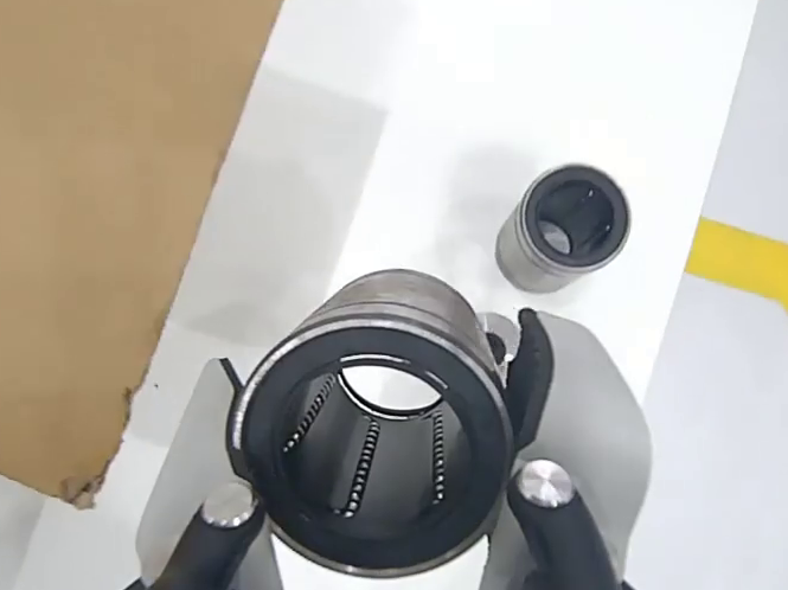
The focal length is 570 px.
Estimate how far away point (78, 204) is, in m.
0.176
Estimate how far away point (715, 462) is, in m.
0.911
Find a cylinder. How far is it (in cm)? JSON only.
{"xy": [568, 222], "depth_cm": 31.3}
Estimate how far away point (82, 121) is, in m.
0.176
